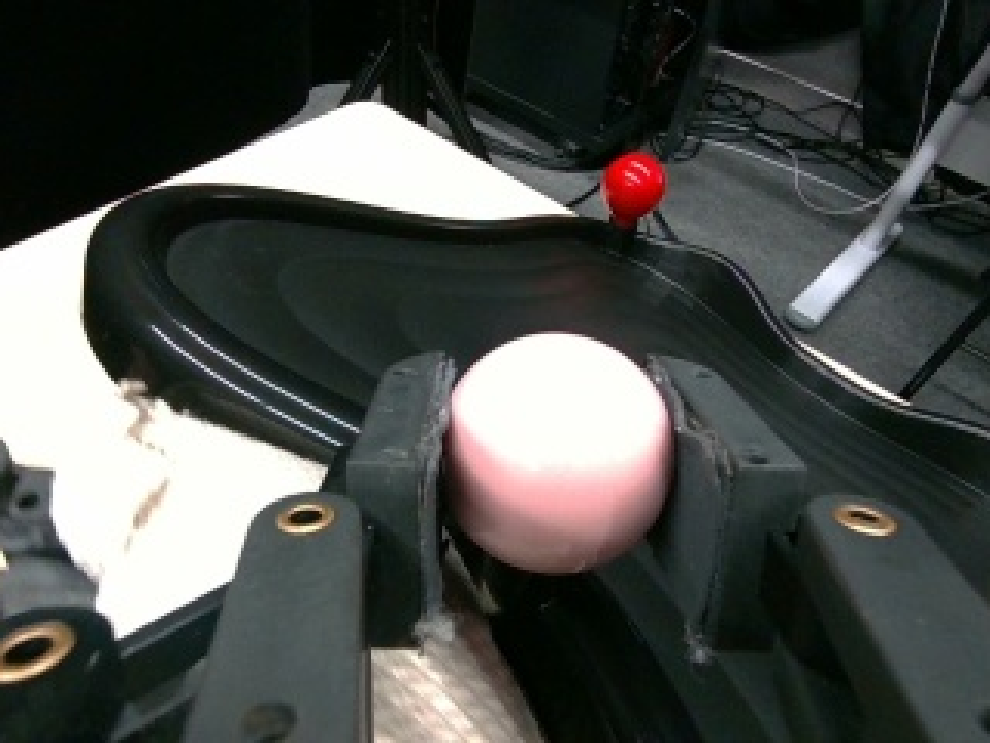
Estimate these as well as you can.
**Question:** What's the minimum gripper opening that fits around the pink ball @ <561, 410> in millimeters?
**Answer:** 28

